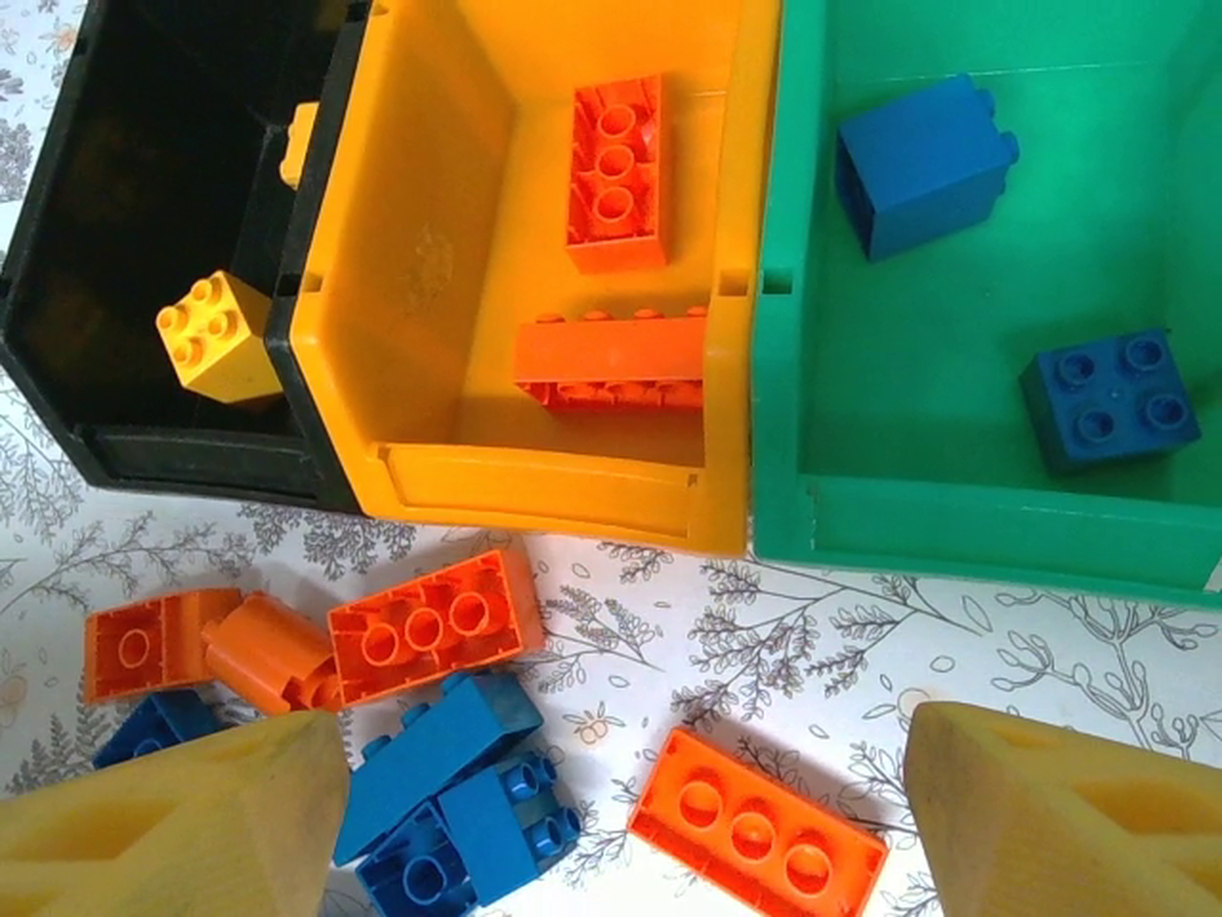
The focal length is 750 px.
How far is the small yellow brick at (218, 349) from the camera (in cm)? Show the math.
True size ≈ 4.4 cm
Edges: (209, 277), (225, 402)
Apparent size = √((225 − 209)² + (402 − 277)²) = 126 px
Distance from the camera = focal length × true size / apparent size = 750 × 4.4 / 126 = 26.2 cm
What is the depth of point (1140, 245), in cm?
21.7
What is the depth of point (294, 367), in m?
0.203
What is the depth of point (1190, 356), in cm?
19.7
